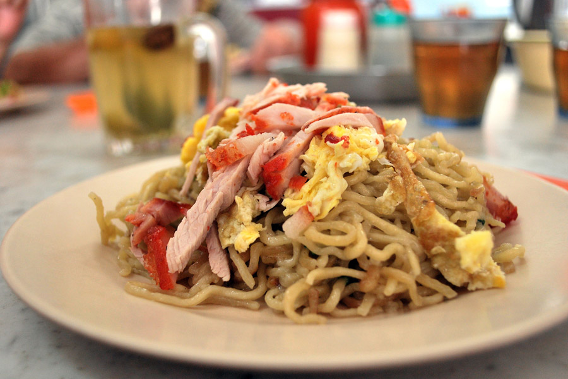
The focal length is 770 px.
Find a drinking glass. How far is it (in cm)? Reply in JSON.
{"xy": [455, 67], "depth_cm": 59.2}
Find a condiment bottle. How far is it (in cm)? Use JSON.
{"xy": [389, 40], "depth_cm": 83.1}
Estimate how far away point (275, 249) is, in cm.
35.9
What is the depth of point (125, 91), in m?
0.547
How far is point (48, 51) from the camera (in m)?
0.986
